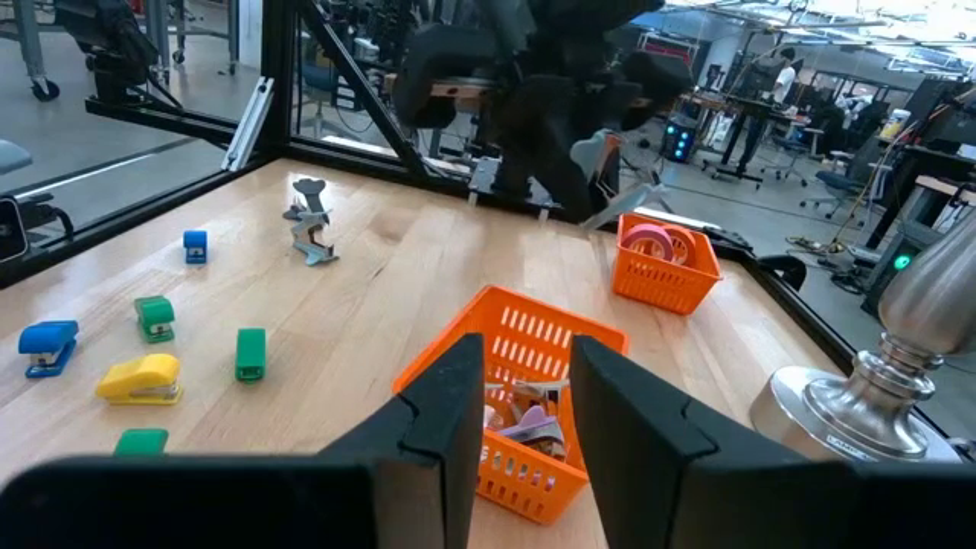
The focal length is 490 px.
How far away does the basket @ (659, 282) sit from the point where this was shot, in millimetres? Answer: 526 mm
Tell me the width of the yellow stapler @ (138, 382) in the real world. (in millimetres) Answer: 26 mm
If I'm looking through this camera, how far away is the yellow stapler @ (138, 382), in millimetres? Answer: 270 mm
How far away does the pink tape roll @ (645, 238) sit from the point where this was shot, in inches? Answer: 23.0 in
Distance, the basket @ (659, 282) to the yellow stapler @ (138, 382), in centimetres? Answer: 45.9 cm
